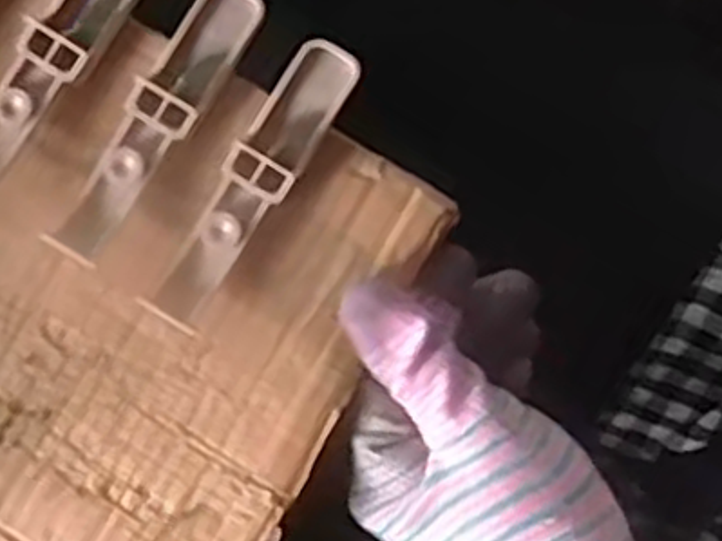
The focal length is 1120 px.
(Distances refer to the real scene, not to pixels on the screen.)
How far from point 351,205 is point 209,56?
66 mm

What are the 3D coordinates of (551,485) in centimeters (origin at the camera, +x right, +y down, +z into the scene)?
(5.5, 6.2, 32.6)

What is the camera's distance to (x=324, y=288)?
13.78 inches

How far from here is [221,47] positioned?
35.5 centimetres

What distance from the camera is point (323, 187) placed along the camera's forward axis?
0.35 meters

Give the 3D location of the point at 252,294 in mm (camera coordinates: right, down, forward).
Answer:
(-34, 7, 350)

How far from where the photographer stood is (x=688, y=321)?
1.358 ft

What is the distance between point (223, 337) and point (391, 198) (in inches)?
2.71

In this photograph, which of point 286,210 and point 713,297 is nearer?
point 286,210

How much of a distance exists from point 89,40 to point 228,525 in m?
0.15

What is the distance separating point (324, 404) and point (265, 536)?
0.141 feet

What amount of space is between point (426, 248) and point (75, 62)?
12.4 centimetres

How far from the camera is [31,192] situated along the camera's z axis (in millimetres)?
361

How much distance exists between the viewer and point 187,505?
1.115 ft

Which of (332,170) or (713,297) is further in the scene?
(713,297)

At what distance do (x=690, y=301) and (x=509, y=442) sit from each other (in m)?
0.12

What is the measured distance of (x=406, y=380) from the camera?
0.34 m

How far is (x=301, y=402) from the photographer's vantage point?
34.4 cm

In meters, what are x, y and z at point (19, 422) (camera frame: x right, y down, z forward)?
(-0.107, 0.048, 0.351)

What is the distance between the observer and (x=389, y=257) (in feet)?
1.16

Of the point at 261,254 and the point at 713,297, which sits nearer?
the point at 261,254
